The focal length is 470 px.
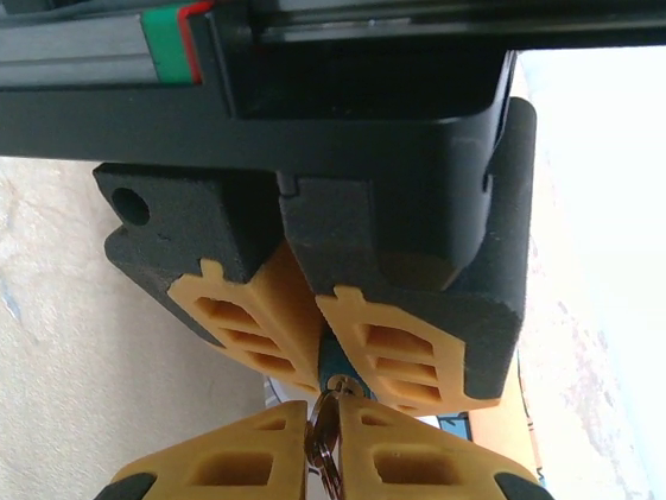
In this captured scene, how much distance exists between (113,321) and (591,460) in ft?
1.438

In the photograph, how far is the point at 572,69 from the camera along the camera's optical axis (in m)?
0.636

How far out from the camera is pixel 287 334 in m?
0.080

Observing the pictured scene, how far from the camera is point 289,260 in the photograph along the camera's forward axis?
74mm

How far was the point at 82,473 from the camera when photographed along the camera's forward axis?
6.21 inches

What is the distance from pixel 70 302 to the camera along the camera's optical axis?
0.169m

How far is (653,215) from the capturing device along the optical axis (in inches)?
22.59

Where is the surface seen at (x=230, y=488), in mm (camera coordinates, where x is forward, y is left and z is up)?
(60, 13, -31)

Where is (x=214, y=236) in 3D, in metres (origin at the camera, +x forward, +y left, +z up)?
(0.061, 0.016, 0.002)

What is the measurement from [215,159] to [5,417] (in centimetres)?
15.1

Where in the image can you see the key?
(327, 442)

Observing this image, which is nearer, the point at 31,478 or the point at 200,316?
the point at 200,316

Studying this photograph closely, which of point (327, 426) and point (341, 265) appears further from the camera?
point (327, 426)

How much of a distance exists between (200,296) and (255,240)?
0.054 feet

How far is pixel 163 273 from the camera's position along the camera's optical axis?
2.81 inches

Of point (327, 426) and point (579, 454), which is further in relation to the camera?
point (579, 454)

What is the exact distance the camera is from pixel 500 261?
0.055m

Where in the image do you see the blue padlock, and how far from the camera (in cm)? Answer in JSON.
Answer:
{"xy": [335, 369], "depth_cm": 9.4}
